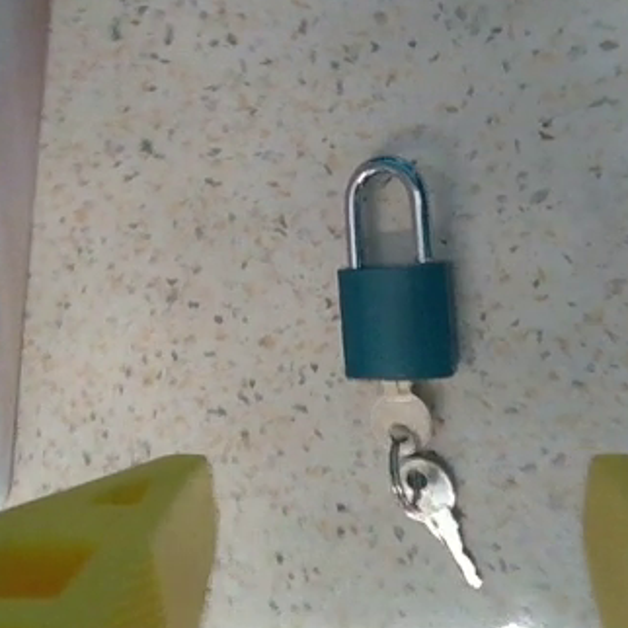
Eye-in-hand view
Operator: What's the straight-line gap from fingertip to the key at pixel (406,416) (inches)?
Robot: 3.1 in.
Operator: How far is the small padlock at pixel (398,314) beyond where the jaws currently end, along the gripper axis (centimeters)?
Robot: 6.5 cm.
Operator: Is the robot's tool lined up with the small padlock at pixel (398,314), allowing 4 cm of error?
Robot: Yes.
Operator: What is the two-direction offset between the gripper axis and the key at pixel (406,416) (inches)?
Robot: Right 0.1 in, down 1.8 in.
